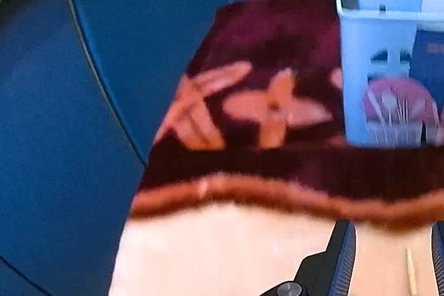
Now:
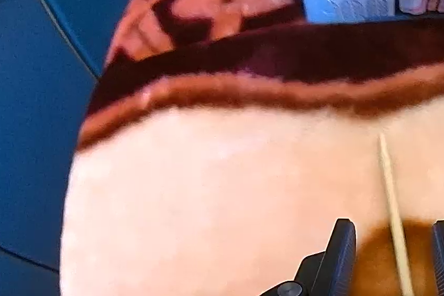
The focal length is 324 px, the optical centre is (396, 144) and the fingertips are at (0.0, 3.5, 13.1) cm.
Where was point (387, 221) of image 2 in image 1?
out of view
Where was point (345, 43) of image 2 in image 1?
[380, 166]
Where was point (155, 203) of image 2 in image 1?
[214, 281]
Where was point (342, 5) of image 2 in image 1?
[378, 133]
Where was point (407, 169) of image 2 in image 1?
[426, 275]
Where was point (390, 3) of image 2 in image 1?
[418, 134]
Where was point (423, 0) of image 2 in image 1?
out of view
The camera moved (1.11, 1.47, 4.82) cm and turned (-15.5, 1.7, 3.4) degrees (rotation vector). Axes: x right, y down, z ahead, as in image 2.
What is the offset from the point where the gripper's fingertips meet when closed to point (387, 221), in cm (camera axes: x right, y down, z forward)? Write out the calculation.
Match in image 1: out of view, so can't triangulate
Estimated depth ≈ 14.4 cm
Right of the camera = (x - centre x) * depth / focal length = (387 - 396) * 14.4 / 324 = -0.4 cm
Down from the camera = (y - centre y) * depth / focal length = (221 - 144) * 14.4 / 324 = 3.4 cm
From the fingertips = (right, down, depth) - fingertips = (-0.4, 3.4, 14.4) - (0.0, 3.5, 13.1) = (-0.4, -0.1, 1.3) cm
Between the fingers? maybe
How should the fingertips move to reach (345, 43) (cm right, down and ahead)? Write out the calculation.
Match in image 1: (380, 166)
Lens distortion: too large to triangulate
Estimated depth ≈ 19.3 cm
Right of the camera ≈ -3.1 cm
Down from the camera ≈ -6.3 cm
From the fingertips = (right, down, depth) - fingertips = (-3.1, -6.3, 19.3) - (0.0, 3.5, 13.1) = (-3.1, -9.8, 6.2) cm
Between the fingers? no
